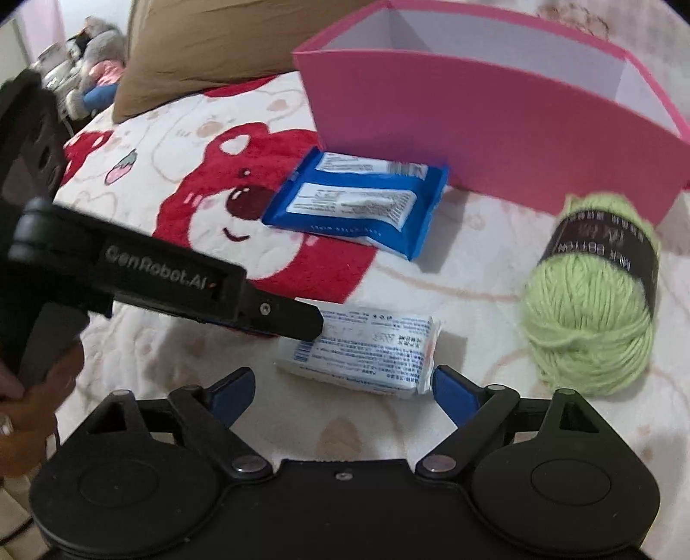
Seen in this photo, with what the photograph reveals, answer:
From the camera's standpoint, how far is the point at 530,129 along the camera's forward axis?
0.136 metres

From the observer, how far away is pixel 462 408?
0.101m

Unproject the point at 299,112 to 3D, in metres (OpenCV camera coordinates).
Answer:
(-0.043, -0.189, 0.285)

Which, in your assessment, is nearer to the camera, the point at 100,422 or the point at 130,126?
the point at 100,422

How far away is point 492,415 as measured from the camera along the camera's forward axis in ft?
0.242

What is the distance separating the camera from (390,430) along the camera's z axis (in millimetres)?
137

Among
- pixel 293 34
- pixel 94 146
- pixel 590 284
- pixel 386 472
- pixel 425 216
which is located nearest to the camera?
pixel 386 472

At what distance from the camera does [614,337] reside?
90 millimetres

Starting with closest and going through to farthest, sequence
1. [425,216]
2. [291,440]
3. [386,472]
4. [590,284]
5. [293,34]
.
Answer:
1. [386,472]
2. [590,284]
3. [291,440]
4. [425,216]
5. [293,34]

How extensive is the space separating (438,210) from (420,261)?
4.4 cm

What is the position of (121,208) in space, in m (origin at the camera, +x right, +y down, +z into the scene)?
(-0.233, -0.095, 0.272)

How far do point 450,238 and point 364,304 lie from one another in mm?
68

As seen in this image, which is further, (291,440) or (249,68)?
(249,68)

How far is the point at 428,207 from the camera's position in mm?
180

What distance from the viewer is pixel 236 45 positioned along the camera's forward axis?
32.1cm

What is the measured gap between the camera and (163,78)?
0.368 m

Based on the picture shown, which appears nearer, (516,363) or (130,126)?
(516,363)

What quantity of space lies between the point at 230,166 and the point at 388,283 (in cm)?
18.5

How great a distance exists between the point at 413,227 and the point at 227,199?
14.7cm

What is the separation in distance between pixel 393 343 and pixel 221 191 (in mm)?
194

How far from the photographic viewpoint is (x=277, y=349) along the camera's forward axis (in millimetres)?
164

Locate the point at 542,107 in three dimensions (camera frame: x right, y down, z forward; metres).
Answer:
(0.104, -0.099, 0.120)

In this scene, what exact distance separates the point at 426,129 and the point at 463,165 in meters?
0.034
